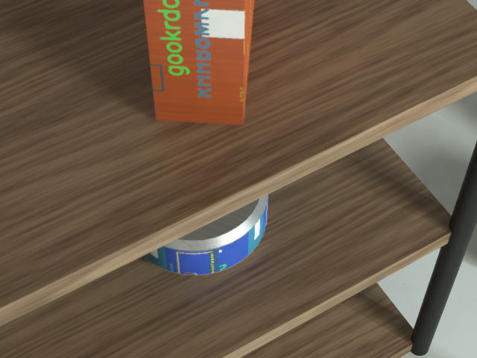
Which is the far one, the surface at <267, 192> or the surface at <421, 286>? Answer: Of the surface at <267, 192> and the surface at <421, 286>, the camera is farther from the surface at <421, 286>.
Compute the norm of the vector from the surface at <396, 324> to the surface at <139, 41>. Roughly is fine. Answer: Measured in 3D, the distance from the surface at <396, 324> to the surface at <139, 41> is 341 millimetres.
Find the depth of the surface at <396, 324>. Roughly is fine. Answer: The surface at <396, 324> sits 688 millimetres from the camera.
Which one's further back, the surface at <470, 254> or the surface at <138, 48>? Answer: Between the surface at <470, 254> and the surface at <138, 48>, the one lying at greater depth is the surface at <470, 254>.
